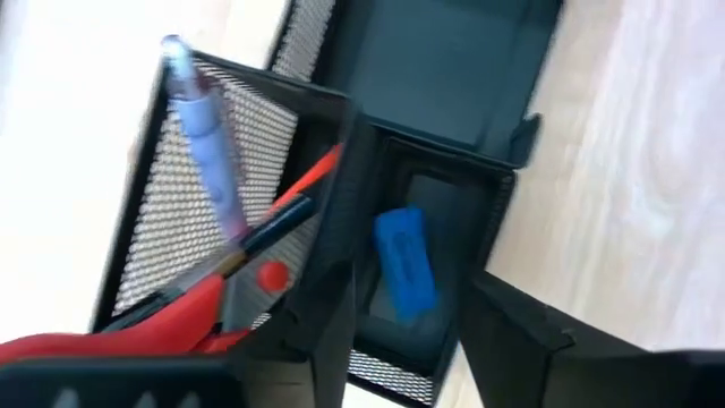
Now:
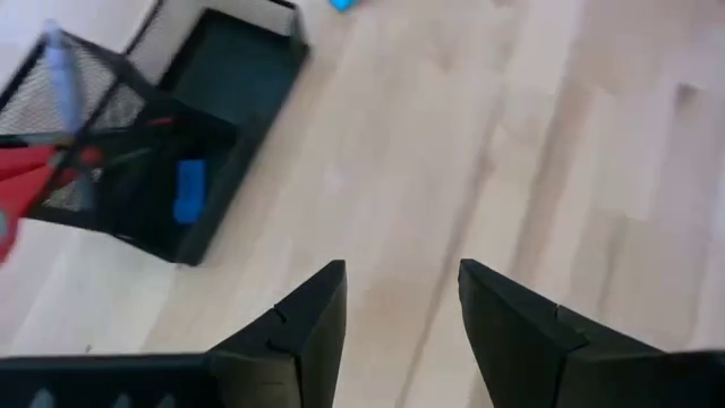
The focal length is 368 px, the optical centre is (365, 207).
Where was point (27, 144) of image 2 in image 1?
[184, 292]
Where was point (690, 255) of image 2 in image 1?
out of view
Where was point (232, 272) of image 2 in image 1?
hidden
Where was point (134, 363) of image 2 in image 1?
on the gripper
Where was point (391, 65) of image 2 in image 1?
out of view
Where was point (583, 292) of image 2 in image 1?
out of view
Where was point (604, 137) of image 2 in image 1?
out of view
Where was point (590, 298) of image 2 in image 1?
out of view
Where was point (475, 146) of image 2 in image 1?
out of view
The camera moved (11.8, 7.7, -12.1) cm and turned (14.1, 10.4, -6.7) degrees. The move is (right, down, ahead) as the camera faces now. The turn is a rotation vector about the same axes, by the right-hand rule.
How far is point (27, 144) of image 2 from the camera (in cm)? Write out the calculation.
Match in image 1: (184, 292)
Lens distortion: small
With the camera's turn undone = (184, 292) rotated by (-14.1, -10.4, 6.7) degrees = (51, 381)
Disparity in y = 381 − 144 = 237 px
Pixels from centre = 381 − 207 = 174 px
Depth = (focal length × move down − pixels from centre × move ahead) / disparity = (368 × 7.7 − 174 × (-12.1)) / 237 = (2833.6 − (-2105.4)) / 237 = 4939 / 237 = 20.8 cm
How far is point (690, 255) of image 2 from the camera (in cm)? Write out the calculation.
Match in image 1: out of view, so can't triangulate
Depth by eye ≈ 28.0 cm
